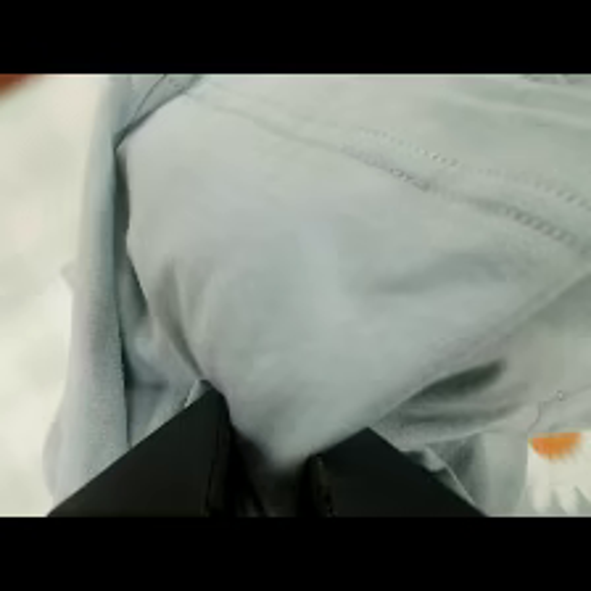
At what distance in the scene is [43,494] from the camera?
1.579 feet

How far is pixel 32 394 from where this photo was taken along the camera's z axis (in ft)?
1.606

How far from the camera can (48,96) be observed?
0.528 metres

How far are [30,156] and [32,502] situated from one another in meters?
0.275

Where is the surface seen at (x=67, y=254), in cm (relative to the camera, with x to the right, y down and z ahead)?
(-16.6, -4.1, 50.6)

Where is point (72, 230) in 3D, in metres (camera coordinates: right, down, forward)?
(-0.162, -0.060, 0.507)

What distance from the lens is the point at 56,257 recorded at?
50.6cm

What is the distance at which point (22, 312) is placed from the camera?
1.640 ft

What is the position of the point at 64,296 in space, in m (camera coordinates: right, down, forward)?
(-0.166, -0.007, 0.501)

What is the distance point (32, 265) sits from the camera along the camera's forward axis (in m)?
0.505

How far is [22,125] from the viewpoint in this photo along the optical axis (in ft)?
1.721

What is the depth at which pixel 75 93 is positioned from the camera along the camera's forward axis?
0.528 metres

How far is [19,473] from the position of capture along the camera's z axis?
483 millimetres
